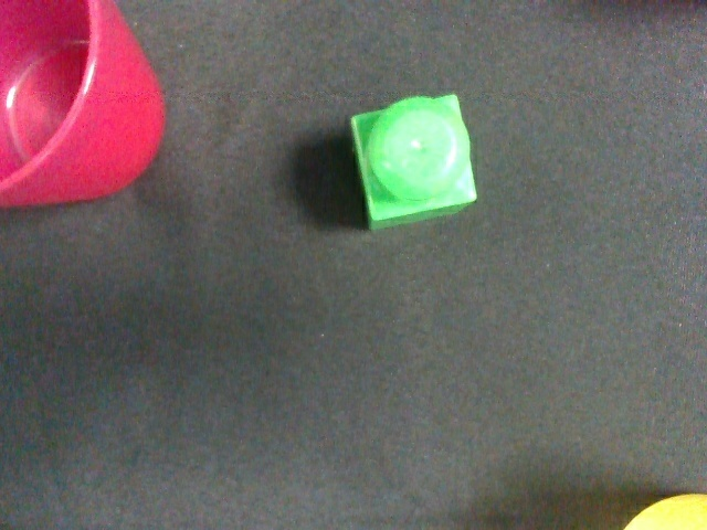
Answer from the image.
How far off is the point at [318, 204] from whoever took this picture? Answer in a sentence.
That's 0.23 metres.

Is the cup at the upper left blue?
No, it's pinkish red.

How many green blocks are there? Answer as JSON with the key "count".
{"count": 1}

What is the true 3D distance from the small green block at [414, 160] to the point at [149, 255]? Answer in a sentence.
It comes to 0.11 metres.

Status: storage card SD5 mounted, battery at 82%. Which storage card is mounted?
SD5

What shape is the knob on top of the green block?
The knob is round.

